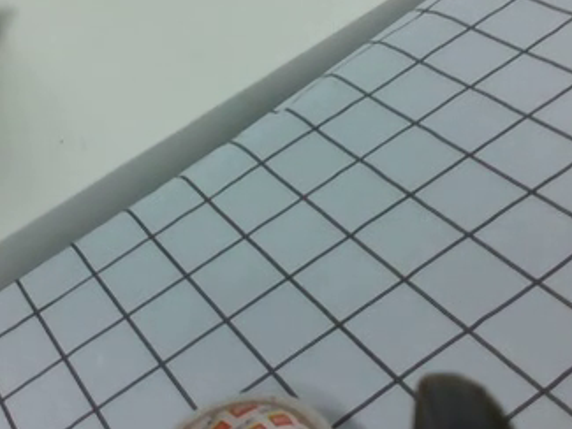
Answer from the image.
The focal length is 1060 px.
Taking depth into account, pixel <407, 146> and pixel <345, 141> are 4.0 cm apart.
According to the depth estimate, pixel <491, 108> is 60.4 cm from the camera.
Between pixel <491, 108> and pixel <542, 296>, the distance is 14.9 cm.
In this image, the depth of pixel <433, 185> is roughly 57.0 cm.
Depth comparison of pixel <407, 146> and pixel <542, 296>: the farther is pixel <407, 146>.
